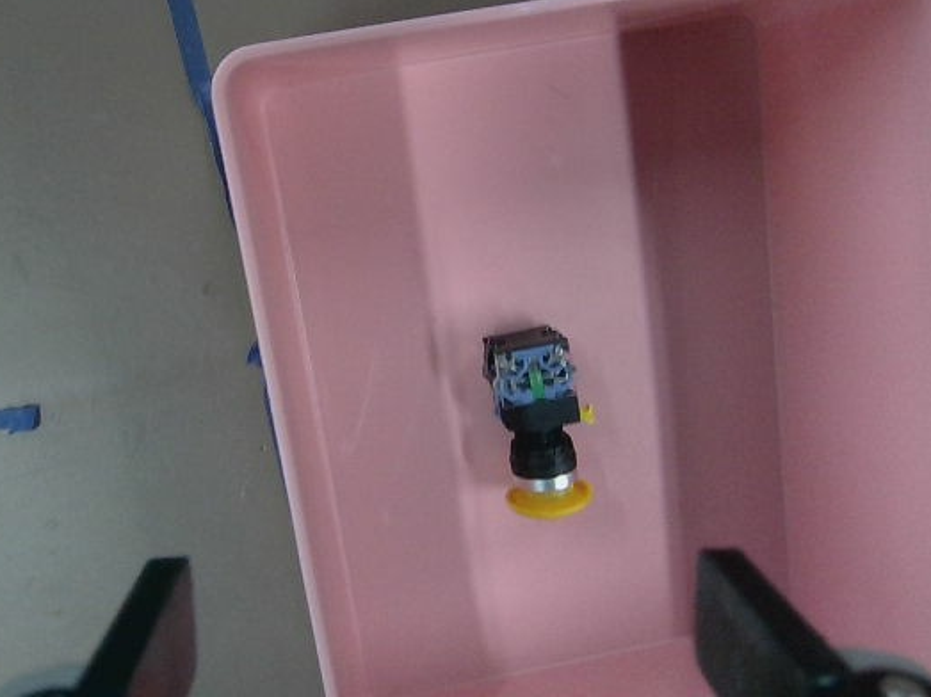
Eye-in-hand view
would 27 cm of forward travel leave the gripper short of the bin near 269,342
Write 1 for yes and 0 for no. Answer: 0
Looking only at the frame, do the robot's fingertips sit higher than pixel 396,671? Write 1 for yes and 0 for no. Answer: 1.
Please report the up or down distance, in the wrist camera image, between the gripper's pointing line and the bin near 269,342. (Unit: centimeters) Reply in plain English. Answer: The bin near 269,342 is 2.4 cm up.
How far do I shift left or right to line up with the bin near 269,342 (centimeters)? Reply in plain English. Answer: Estimate: 4.8 cm left.
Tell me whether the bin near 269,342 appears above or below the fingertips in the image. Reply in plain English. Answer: The bin near 269,342 appears above the fingertips in the image.
